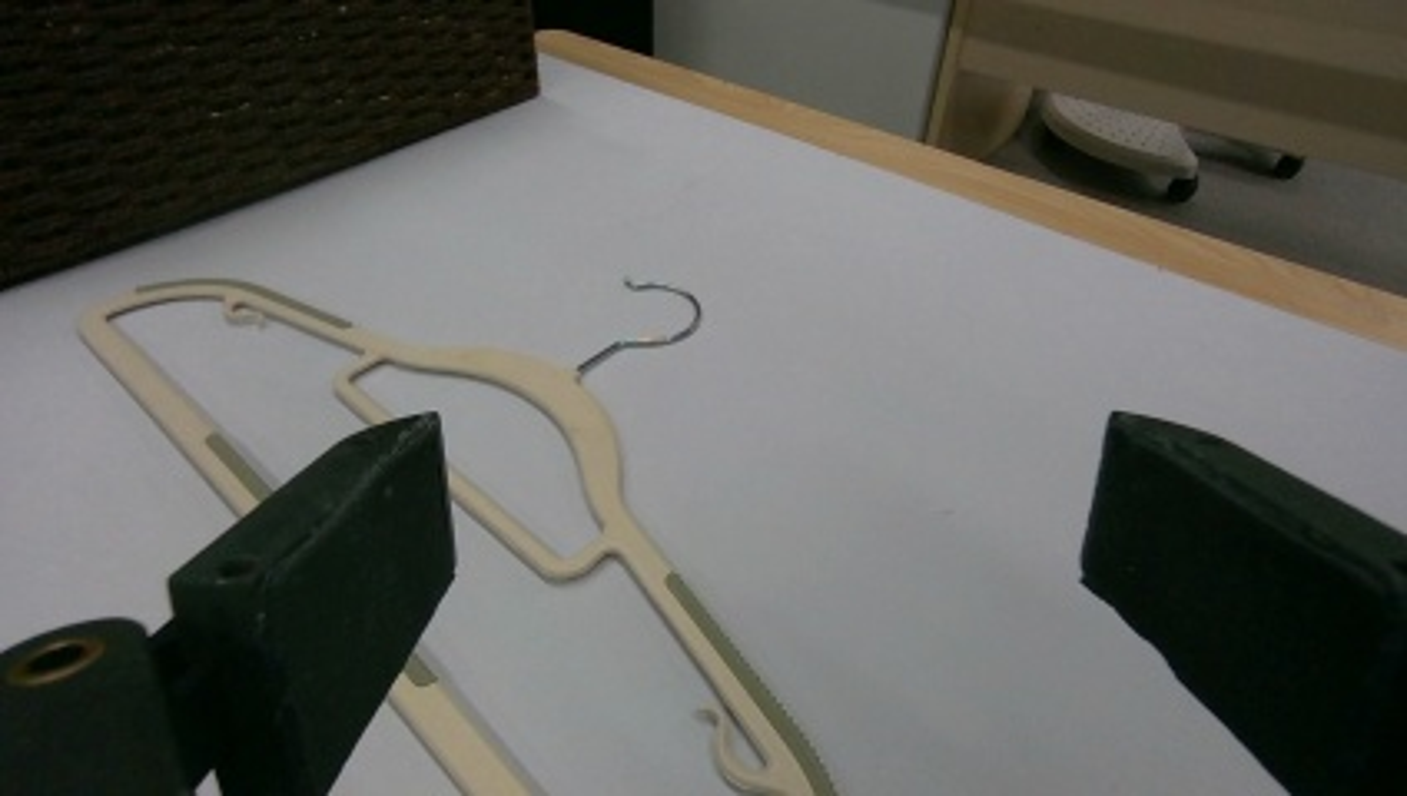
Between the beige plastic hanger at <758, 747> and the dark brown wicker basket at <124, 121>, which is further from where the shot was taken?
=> dark brown wicker basket
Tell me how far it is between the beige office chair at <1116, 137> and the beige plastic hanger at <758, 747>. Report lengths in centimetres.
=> 182.4
